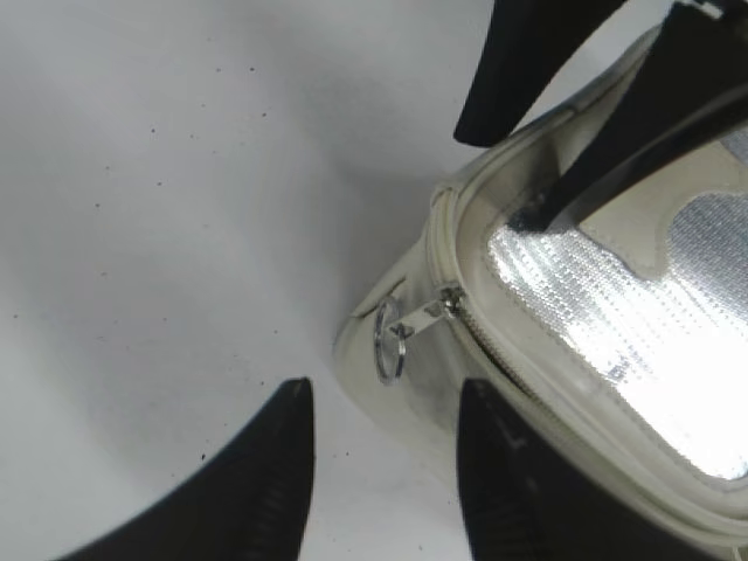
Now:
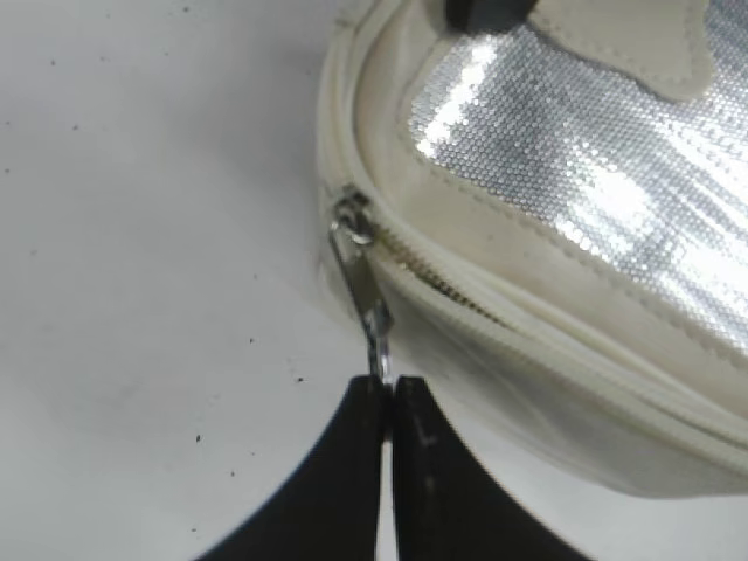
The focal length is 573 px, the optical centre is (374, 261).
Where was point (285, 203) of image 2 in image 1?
[326, 287]
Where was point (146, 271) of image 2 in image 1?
[207, 316]
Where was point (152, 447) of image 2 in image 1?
[179, 463]
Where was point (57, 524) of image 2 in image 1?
[85, 513]
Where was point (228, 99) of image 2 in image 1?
[299, 199]
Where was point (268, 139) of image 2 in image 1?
[322, 235]
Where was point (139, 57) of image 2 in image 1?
[239, 153]
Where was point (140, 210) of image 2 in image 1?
[213, 268]
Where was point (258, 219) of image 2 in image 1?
[303, 294]
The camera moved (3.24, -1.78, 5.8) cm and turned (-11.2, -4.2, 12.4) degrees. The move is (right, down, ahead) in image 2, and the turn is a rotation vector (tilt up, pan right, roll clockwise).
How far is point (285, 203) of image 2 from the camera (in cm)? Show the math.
Match in image 1: (326, 287)
Lens distortion: small
Without the rotation = (326, 287) rotated by (11.2, 4.2, -12.4) degrees = (362, 181)
Parallax in x = 362 - 285 = 77 px
Pixels from centre = 362 - 374 = -12 px
Depth = (focal length × move right - pixels from centre × move ahead) / parallax = (573 × 3.24 - (-12) × 5.8) / 77 = (1856.52 - (-69.6)) / 77 = 1926.12 / 77 = 25.0 cm
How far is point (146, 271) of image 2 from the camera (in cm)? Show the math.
Match in image 1: (207, 316)
Lens distortion: small
Without the rotation = (207, 316) rotated by (11.2, 4.2, -12.4) degrees = (256, 234)
Parallax in x = 256 - 146 = 110 px
Pixels from centre = 256 - 374 = -118 px
Depth = (focal length × move right - pixels from centre × move ahead) / parallax = (573 × 3.24 - (-118) × 5.8) / 110 = (1856.52 - (-684.4)) / 110 = 2540.92 / 110 = 23.1 cm
